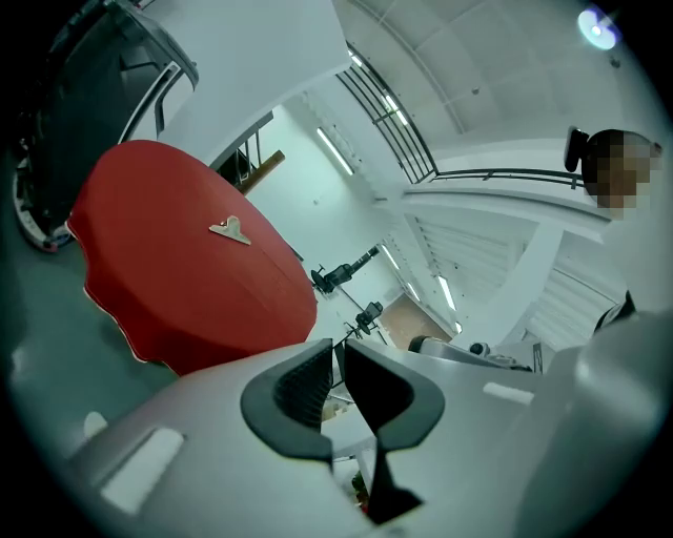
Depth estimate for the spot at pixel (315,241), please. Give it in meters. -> The depth is 3.992 m.
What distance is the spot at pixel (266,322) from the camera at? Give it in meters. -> It's 0.362 m away.
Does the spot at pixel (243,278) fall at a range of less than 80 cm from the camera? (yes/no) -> yes
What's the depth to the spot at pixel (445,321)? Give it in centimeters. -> I'd say 478.5 cm.
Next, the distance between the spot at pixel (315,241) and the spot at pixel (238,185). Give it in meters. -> Estimated: 2.249 m.
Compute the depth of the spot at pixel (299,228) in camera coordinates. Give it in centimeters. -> It's about 375.3 cm away.
